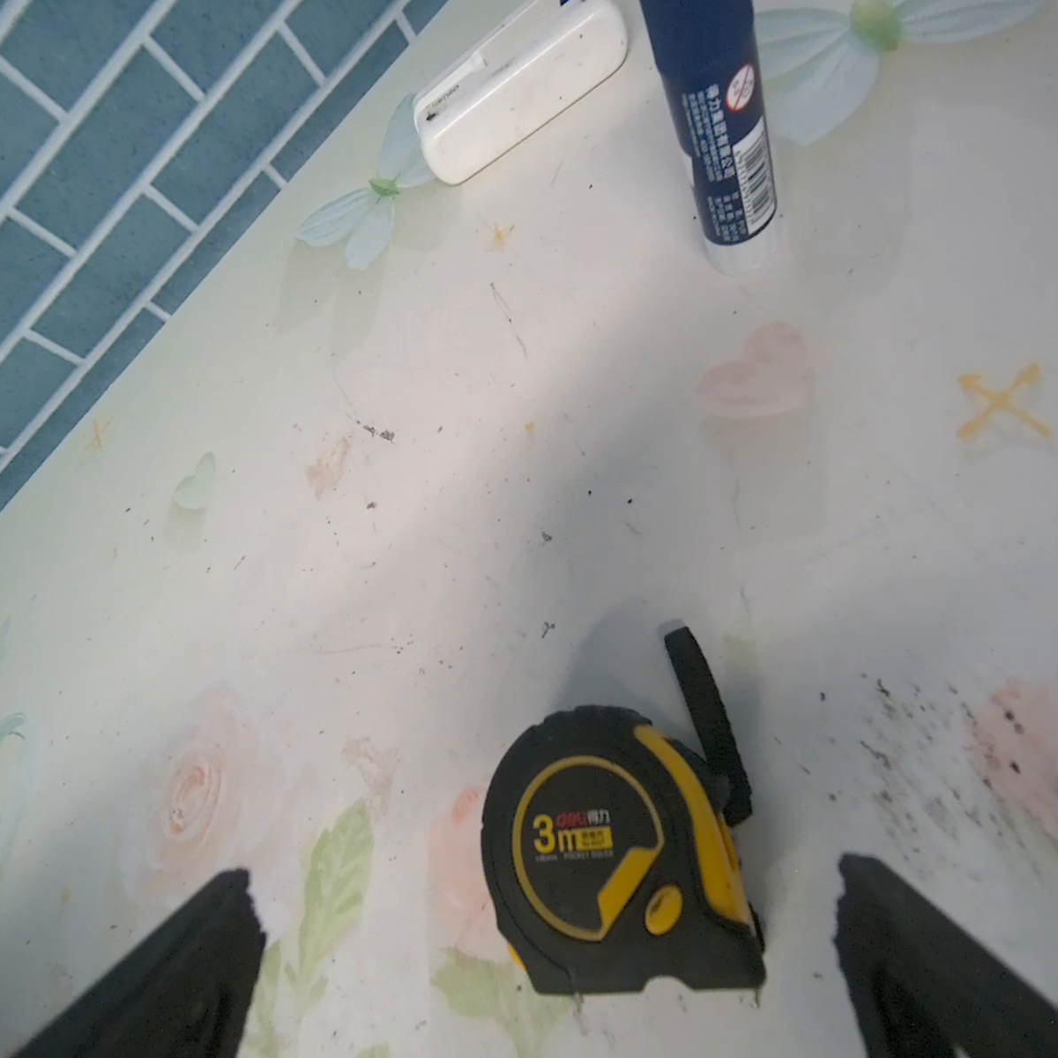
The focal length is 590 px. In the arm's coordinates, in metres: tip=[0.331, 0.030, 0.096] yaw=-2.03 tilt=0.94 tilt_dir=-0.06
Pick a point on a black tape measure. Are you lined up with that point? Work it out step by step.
Black tape measure: pixel (607, 813)
Going straight down, the gripper lands at: (645, 862)
Error right in the image ≈ -0.008 m
Error up in the image ≈ 0.009 m
Image right, in the arm's axes = (cos(yaw), sin(yaw)) = (cos(-2.03), sin(-2.03)) = (-0.443, -0.896)
Image up, in the arm's axes = (-sin(yaw), cos(yaw)) = (0.896, -0.443)
Move = error right × image right + error up × image up = -0.008 × (-0.443, -0.896) + 0.009 × (0.896, -0.443) = (0.012, 0.003) m
Goal = tip + move = (0.331, 0.030) + (0.012, 0.003) = (0.343, 0.033) m
Length of the move = √(0.012² + 0.003²) = 0.012 m
Lined up (within 0.02 m)? 0.012 < 0.02, so yes
